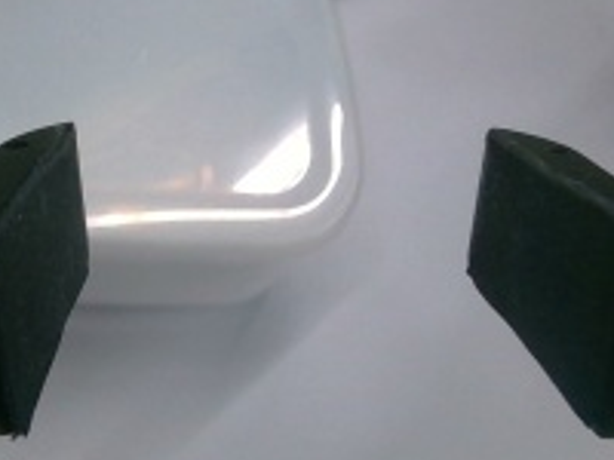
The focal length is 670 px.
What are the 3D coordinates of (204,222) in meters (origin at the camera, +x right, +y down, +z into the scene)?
(-0.026, -0.002, 0.164)

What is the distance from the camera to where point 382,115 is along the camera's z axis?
0.944ft

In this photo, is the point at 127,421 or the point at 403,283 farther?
the point at 403,283

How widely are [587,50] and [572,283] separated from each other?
309 mm

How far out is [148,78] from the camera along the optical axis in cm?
17.6

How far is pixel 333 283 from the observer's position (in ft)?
0.800

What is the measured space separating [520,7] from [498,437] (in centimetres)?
22.4

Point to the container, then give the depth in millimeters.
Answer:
[115, 105], 168 millimeters

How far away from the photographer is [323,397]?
0.735 feet

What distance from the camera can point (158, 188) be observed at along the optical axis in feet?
0.534

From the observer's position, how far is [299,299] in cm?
23.6

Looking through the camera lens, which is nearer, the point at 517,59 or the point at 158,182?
the point at 158,182

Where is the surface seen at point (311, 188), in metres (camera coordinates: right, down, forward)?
(0.001, -0.011, 0.178)

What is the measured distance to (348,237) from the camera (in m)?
0.254

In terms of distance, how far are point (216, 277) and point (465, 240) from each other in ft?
0.393

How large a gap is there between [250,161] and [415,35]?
0.174 meters

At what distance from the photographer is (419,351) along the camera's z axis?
24.5cm

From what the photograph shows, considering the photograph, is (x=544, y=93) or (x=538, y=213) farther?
(x=544, y=93)
